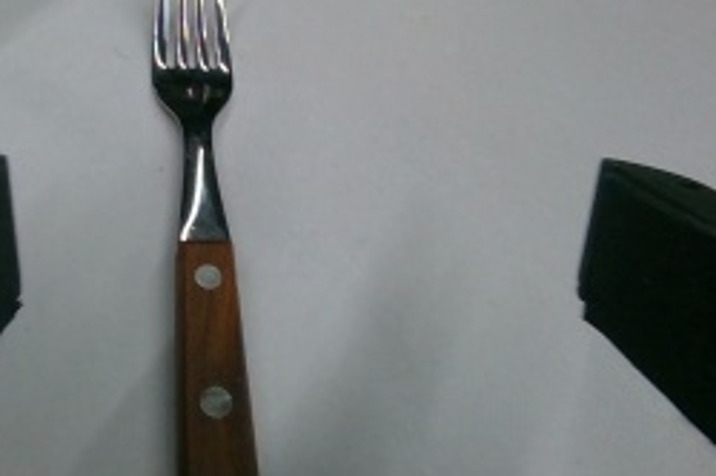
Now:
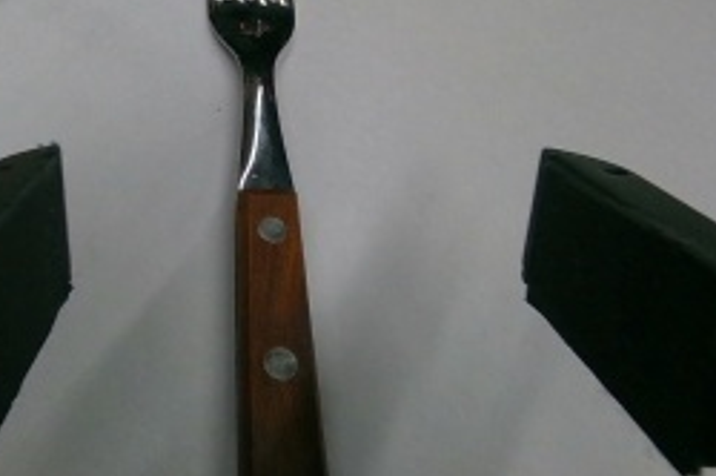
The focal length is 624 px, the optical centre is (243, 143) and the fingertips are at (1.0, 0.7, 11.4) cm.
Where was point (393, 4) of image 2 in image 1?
[325, 66]
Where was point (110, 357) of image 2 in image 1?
[54, 405]
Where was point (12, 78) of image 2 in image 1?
out of view
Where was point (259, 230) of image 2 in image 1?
[196, 278]
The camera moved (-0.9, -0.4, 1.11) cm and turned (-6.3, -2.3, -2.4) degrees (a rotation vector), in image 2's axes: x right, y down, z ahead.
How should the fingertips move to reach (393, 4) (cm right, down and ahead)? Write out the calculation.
Same point in image 1: (325, 66)
Lens distortion: small
Without the rotation = (325, 66) rotated by (6.3, 2.3, 2.4) degrees = (357, -1)
Parallax in x = 357 − 393 = -36 px
Pixels from centre = 357 − 243 = 114 px
Depth = (focal length × move right − pixels from centre × move ahead) ÷ parallax = (624 × (-0.9) − 114 × 1.11) ÷ (-36) = (-561.6 − 126.54) ÷ (-36) = -688.14 ÷ (-36) = 19.1 cm
Right of the camera = (x − centre x) × depth ÷ focal length = (393 − 243) × 19.1 ÷ 624 = 4.6 cm
Down from the camera = (y − centre y) × depth ÷ focal length = (4 − 143) × 19.1 ÷ 624 = -4.3 cm
From the fingertips = (right, down, depth) − fingertips = (4.6, -4.3, 19.1) − (1.0, 0.7, 11.4) = (3.6, -5.0, 7.7) cm
Would closing now pinch that exact spot? no
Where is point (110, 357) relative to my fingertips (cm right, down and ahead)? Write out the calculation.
Same point in image 1: (54, 405)
Lens distortion: small
Without the rotation = (54, 405) rotated by (6.3, 2.3, 2.4) degrees = (79, 318)
Parallax in y = 318 − 357 = -39 px
Pixels from centre = 318 − 143 = 175 px
Depth = (focal length × move down − pixels from centre × move ahead) ÷ parallax = (624 × (-0.4) − 175 × 1.11) ÷ (-39) = (-249.6 − 194.25) ÷ (-39) = -443.85 ÷ (-39) = 11.4 cm
Right of the camera = (x − centre x) × depth ÷ focal length = (110 − 243) × 11.4 ÷ 624 = -2.4 cm
Down from the camera = (y − centre y) × depth ÷ focal length = (357 − 143) × 11.4 ÷ 624 = 3.9 cm
From the fingertips = (right, down, depth) − fingertips = (-2.4, 3.9, 11.4) − (1.0, 0.7, 11.4) = (-3.4, 3.2, 0.0) cm
Would closing now pinch that exact spot? no
